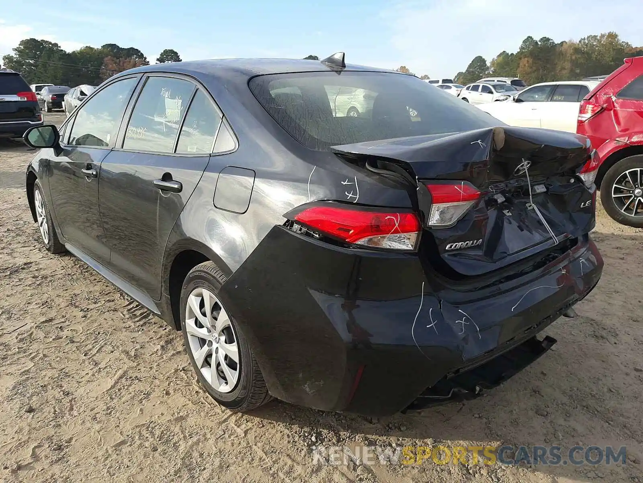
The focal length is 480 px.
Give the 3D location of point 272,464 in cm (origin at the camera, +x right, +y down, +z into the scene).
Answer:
(-21, 95, 204)

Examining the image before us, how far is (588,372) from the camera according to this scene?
2.66m

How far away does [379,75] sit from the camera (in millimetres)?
2830

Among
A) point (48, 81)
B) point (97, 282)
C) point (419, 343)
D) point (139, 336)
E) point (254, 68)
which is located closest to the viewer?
point (419, 343)

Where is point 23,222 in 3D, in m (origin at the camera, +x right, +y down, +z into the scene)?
(-3.54, -0.22, 5.69)

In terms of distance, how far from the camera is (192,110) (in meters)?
2.48

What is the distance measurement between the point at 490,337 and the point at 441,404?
35 centimetres

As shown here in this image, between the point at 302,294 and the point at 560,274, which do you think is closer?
the point at 302,294

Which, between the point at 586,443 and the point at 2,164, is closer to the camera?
the point at 586,443

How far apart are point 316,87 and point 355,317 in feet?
4.16

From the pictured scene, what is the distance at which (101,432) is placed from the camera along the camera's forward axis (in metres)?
2.22

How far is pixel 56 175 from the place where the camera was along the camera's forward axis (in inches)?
146

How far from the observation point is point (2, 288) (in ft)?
12.5

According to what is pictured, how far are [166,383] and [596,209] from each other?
5.66 metres

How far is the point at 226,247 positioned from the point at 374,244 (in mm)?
682

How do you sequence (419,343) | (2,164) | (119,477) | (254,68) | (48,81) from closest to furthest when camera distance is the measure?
(419,343) → (119,477) → (254,68) → (2,164) → (48,81)

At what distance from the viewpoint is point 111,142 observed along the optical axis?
3.08 meters

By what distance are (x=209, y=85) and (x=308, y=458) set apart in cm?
182

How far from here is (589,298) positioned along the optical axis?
11.7 ft

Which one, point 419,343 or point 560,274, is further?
point 560,274

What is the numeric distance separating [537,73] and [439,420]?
69.3 meters

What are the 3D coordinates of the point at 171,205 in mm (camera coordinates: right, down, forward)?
(-740, -176, 2367)

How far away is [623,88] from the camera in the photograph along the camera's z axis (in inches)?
207
